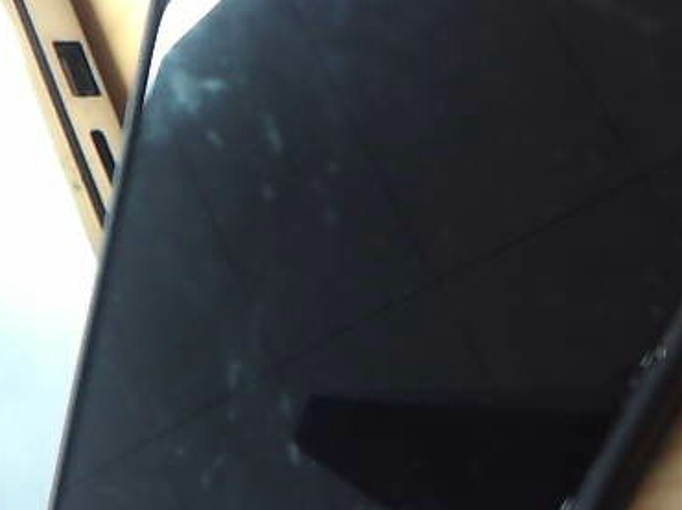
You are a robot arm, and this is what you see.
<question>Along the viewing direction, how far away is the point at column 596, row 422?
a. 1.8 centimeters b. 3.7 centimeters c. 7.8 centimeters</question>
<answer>c</answer>
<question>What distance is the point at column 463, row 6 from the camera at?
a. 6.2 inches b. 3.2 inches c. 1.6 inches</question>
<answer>b</answer>
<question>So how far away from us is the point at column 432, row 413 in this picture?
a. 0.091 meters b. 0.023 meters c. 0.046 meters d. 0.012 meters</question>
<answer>a</answer>
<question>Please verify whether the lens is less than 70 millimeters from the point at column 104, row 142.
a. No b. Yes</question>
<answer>a</answer>
